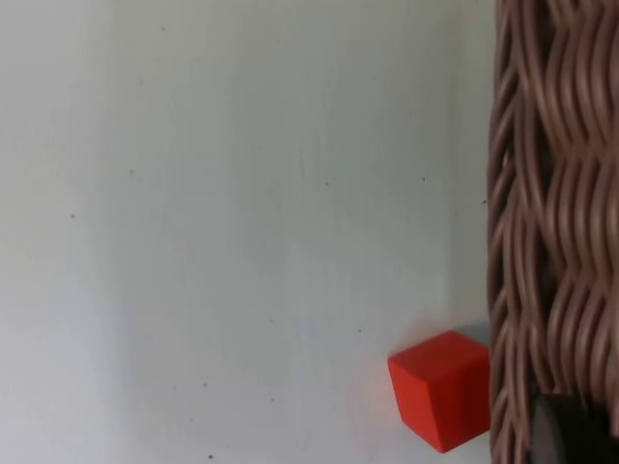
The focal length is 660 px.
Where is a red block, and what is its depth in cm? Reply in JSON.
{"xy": [443, 389], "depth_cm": 22.9}
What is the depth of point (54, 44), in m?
0.190
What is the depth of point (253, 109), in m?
0.215
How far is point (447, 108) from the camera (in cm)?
24.3
